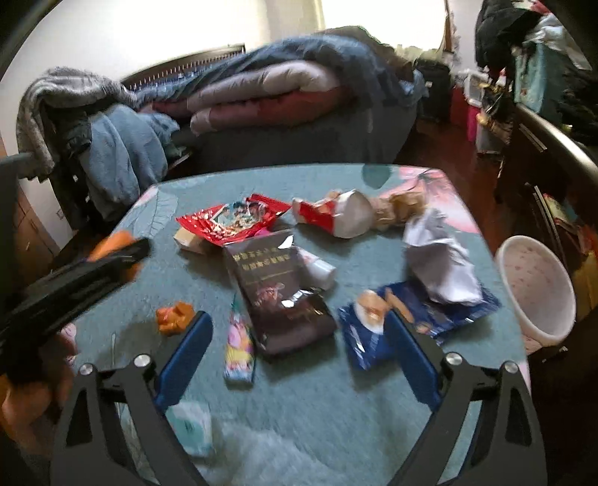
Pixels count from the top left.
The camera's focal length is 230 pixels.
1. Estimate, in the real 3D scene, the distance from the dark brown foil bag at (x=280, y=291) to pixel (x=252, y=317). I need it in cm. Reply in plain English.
About 2.7 centimetres, straight-line.
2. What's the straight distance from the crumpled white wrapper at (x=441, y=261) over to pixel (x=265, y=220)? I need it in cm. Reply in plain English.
They're about 17.9 centimetres apart.
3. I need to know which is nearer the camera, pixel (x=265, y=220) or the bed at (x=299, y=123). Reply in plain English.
Pixel (x=265, y=220), by the look of it.
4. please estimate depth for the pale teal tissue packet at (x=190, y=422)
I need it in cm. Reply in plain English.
About 12.1 centimetres.
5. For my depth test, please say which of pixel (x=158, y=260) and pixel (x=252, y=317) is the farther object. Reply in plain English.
I'd go with pixel (x=158, y=260).
